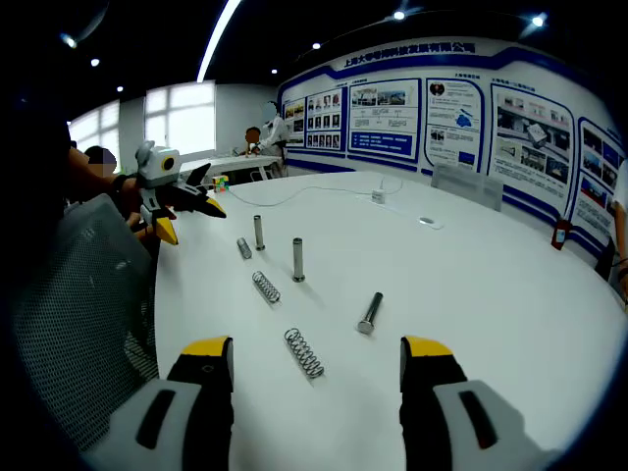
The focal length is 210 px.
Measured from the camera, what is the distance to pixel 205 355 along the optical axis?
73mm

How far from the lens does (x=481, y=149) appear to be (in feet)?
4.481

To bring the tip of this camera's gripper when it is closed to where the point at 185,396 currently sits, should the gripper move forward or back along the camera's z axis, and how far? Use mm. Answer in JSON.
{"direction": "back", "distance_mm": 81}

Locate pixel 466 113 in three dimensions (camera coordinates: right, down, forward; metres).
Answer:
(1.452, -1.254, 1.321)

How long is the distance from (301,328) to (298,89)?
4.403 meters

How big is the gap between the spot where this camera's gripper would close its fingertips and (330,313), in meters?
0.096

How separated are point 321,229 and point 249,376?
0.316 meters

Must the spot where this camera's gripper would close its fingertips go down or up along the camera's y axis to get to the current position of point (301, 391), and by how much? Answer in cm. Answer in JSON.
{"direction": "down", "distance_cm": 6.0}

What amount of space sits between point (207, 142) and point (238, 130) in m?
0.750

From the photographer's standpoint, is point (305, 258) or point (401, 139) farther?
point (401, 139)

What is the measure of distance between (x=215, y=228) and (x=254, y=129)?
3300 millimetres

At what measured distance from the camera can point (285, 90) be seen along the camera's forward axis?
366.7 cm

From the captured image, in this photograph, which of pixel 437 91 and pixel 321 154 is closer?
pixel 437 91

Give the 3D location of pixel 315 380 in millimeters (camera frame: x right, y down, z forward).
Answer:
(-2, 116, 146)

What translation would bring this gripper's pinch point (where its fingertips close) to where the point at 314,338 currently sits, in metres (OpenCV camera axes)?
(-0.007, 0.033, 0.063)

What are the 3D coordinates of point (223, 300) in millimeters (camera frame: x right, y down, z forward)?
(-115, 72, 227)

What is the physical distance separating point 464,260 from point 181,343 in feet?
1.488

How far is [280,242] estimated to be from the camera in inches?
14.25

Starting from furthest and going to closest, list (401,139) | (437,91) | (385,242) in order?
(401,139) > (437,91) > (385,242)

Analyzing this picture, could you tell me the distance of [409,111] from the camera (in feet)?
6.021

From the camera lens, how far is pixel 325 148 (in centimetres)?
326.2

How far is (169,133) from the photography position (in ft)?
9.636

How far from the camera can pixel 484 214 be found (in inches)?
24.20

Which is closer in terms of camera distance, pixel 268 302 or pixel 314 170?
pixel 268 302

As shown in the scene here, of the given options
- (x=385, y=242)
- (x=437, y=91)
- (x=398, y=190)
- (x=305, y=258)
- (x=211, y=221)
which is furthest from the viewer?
(x=437, y=91)

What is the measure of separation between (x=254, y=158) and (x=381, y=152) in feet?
5.179

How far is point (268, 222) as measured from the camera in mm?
446
